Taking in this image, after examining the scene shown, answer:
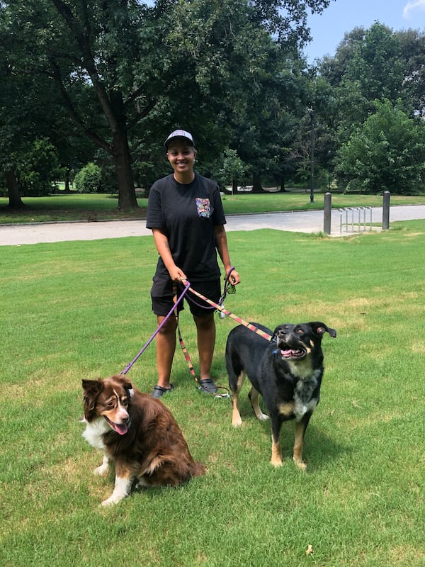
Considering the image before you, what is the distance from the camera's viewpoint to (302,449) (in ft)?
10.8

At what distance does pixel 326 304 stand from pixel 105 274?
16.1 feet

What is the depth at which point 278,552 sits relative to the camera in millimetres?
2434

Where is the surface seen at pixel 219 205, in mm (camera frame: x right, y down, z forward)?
(72, -758, 4324)

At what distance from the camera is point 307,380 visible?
300cm

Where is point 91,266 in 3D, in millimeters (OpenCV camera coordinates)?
(-2930, -419, 10766)

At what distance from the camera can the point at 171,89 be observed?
2117 cm

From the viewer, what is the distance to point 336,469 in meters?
3.16

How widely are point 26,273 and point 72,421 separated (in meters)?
6.99

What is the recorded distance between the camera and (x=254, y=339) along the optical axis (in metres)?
3.65

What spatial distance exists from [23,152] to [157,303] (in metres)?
23.3

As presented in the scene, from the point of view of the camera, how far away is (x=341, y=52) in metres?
65.1

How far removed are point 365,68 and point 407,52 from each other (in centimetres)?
1481

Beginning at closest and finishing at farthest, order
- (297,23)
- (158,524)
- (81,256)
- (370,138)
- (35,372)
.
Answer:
(158,524) → (35,372) → (81,256) → (297,23) → (370,138)

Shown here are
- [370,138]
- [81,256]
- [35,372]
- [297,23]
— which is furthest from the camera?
[370,138]

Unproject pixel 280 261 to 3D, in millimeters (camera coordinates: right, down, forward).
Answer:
(1704, -562, 11242)

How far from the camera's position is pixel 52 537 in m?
2.55

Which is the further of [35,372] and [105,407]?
[35,372]

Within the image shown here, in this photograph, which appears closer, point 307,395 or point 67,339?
point 307,395

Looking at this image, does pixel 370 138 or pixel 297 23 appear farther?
pixel 370 138

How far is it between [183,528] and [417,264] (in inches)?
371

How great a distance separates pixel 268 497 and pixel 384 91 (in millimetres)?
58394

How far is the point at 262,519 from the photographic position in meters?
2.67
